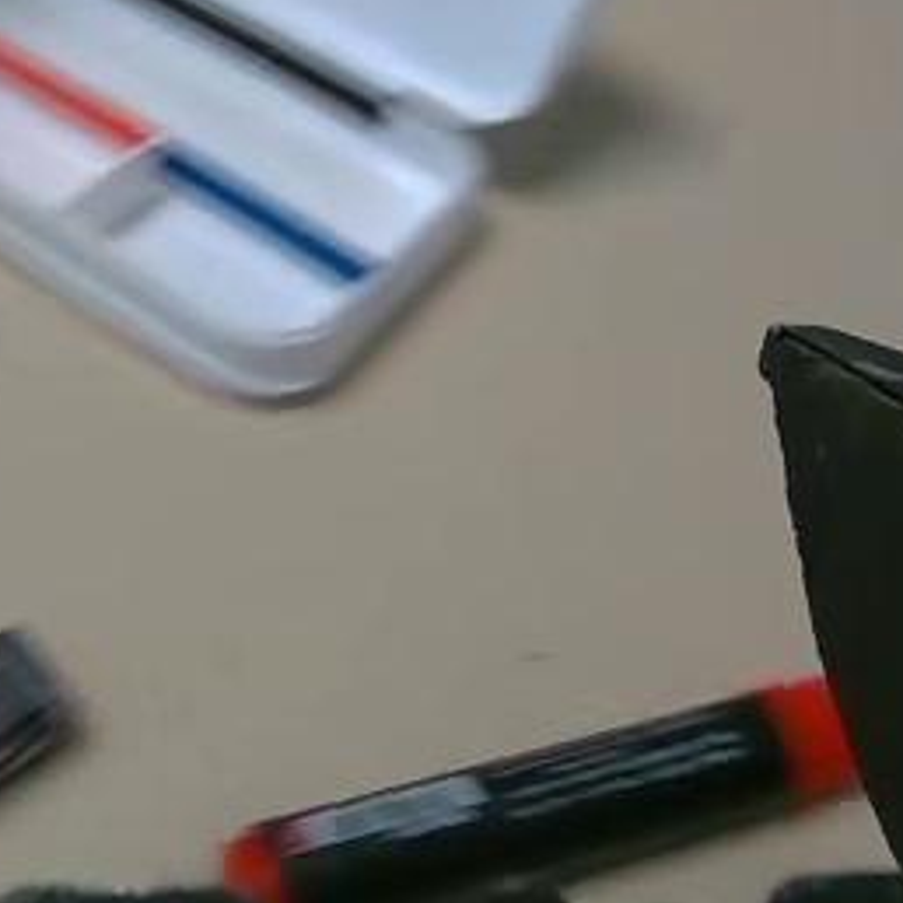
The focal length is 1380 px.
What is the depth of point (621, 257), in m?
0.310
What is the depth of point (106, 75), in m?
0.323
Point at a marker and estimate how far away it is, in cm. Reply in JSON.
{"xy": [656, 785], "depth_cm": 20.6}
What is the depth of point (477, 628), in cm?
23.8
